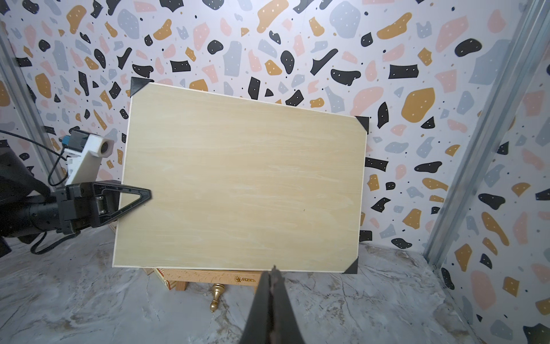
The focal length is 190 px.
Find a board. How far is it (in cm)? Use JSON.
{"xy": [251, 170], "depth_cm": 34.7}
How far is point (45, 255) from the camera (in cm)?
43.4
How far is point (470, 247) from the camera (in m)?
0.40
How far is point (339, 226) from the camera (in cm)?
36.4
